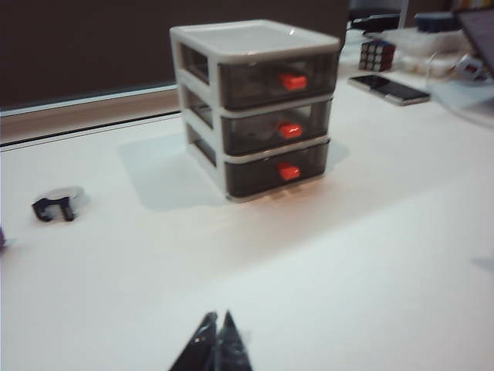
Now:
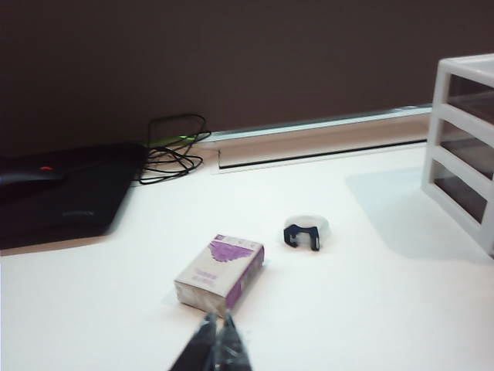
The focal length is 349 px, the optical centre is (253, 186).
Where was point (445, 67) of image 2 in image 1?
[175, 36]
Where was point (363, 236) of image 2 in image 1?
[122, 199]
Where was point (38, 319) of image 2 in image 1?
out of view
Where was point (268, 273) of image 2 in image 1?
[12, 251]
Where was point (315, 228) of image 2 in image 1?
[67, 198]
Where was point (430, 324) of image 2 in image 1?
[162, 261]
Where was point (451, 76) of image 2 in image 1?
[180, 45]
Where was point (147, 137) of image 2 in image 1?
out of view
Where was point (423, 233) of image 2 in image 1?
[177, 187]
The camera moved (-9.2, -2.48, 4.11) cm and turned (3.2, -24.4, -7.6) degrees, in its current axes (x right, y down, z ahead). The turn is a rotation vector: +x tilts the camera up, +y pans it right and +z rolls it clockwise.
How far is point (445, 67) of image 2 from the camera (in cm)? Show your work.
Same point in image 1: (175, 36)
Lens distortion: small
Corrected for the turn = (175, 36) rotated by (-3.2, 24.4, 7.6) degrees = (345, 59)
Shift in x = 345 - 445 = -100 px
Pixels from centre = 345 - 253 = 92 px
Depth = (focal length × move right - pixels from centre × move ahead) / shift = (349 × (-9.2) - 92 × 4.11) / (-100) = (-3210.8 - 378.12) / (-100) = -3588.92 / (-100) = 35.9 cm
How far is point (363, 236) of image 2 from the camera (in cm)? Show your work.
Same point in image 1: (122, 199)
Lens distortion: small
Corrected for the turn = (122, 199) rotated by (-3.2, 24.4, 7.6) degrees = (274, 211)
Shift in x = 274 - 363 = -89 px
Pixels from centre = 274 - 253 = 21 px
Depth = (focal length × move right - pixels from centre × move ahead) / shift = (349 × (-9.2) - 21 × 4.11) / (-89) = (-3210.8 - 86.31) / (-89) = -3297.11 / (-89) = 37.0 cm
